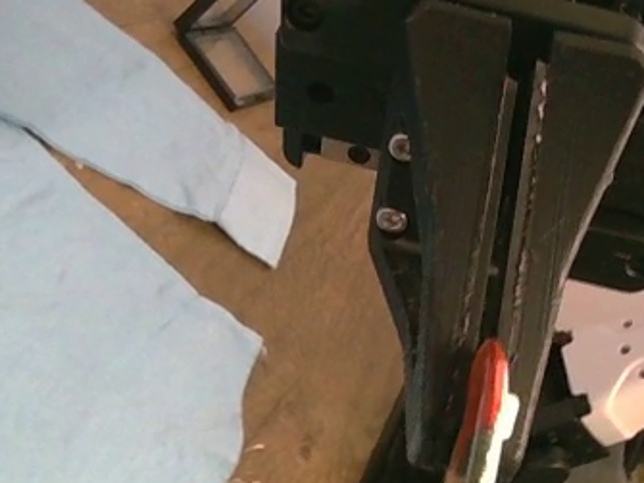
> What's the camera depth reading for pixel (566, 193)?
127 mm.
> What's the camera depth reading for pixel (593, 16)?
144 mm.
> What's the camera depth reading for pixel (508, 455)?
112 mm.
